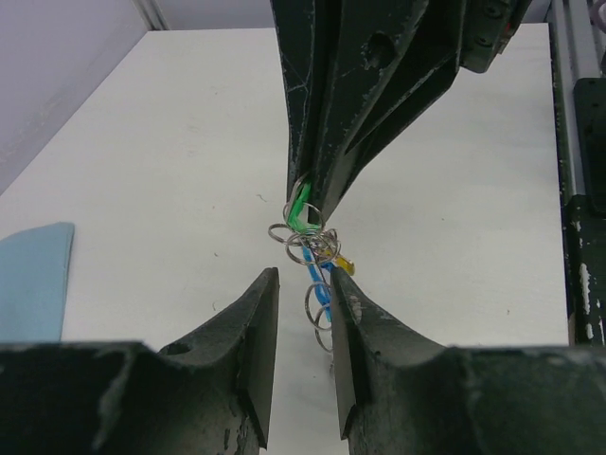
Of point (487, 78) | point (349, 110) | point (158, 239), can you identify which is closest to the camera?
point (349, 110)

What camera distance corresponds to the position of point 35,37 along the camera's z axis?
1.827ft

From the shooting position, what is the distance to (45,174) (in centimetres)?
52.5

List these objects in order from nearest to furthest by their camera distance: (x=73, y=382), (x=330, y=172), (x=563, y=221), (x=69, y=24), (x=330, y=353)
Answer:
(x=73, y=382)
(x=330, y=172)
(x=330, y=353)
(x=563, y=221)
(x=69, y=24)

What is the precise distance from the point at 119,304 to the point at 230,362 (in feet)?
1.22

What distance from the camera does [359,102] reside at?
0.10 m

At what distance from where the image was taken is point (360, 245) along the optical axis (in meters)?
0.37

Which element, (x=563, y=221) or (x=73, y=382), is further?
(x=563, y=221)

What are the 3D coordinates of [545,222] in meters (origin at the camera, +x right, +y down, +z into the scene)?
(0.226, -0.004, 0.349)

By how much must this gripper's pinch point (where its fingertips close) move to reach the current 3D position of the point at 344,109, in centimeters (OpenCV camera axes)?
(1.3, -5.3, -4.3)

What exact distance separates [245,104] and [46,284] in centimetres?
33.6

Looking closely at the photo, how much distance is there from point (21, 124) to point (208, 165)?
32.8 centimetres

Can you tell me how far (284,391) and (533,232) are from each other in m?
0.27

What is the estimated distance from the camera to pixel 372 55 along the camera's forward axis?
0.298ft

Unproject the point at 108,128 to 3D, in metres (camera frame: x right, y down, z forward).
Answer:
(-0.307, -0.150, 0.561)

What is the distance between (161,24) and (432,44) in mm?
816

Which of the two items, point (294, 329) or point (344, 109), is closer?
point (344, 109)

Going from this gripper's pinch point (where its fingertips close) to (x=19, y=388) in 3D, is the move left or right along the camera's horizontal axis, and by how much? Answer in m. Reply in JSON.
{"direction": "left", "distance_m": 0.023}

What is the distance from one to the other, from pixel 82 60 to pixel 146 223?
0.40 metres

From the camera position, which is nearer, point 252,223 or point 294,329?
point 294,329

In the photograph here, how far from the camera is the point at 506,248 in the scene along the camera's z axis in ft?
1.12

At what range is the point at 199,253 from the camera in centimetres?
39.9

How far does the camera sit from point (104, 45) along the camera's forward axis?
2.194 feet

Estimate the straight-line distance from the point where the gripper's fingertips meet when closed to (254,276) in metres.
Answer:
0.23

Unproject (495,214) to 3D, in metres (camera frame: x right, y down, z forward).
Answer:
(0.184, -0.012, 0.362)

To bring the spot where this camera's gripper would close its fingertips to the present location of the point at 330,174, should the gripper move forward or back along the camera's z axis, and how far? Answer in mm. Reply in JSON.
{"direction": "back", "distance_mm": 22}

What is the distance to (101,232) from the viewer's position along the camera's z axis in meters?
0.44
